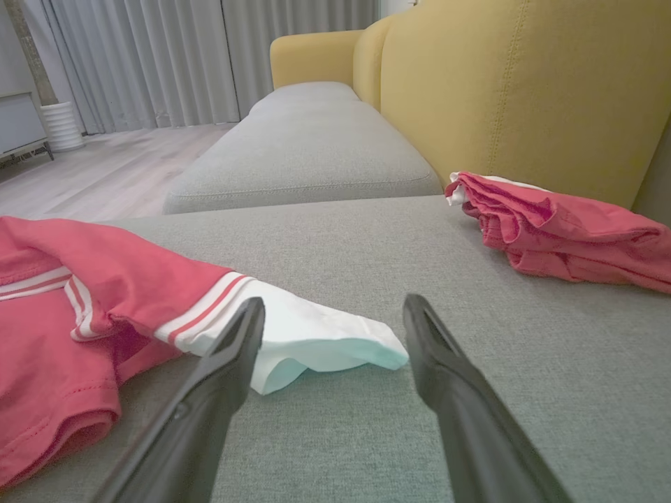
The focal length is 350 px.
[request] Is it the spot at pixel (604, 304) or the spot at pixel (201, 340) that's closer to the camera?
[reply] In this photo, of the spot at pixel (604, 304) and the spot at pixel (201, 340), the one closer to the camera is the spot at pixel (201, 340).
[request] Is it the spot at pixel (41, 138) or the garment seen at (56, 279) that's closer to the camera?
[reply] In this photo, of the spot at pixel (41, 138) and the garment seen at (56, 279), the one closer to the camera is the garment seen at (56, 279).
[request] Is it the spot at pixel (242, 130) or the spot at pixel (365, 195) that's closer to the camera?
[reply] In this photo, of the spot at pixel (242, 130) and the spot at pixel (365, 195), the one closer to the camera is the spot at pixel (365, 195).
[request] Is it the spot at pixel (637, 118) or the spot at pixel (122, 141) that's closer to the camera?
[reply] In this photo, of the spot at pixel (637, 118) and the spot at pixel (122, 141), the one closer to the camera is the spot at pixel (637, 118).
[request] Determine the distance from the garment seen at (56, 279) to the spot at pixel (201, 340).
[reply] The 3D distance between the garment seen at (56, 279) and the spot at pixel (201, 340) comes to 14.0 cm.
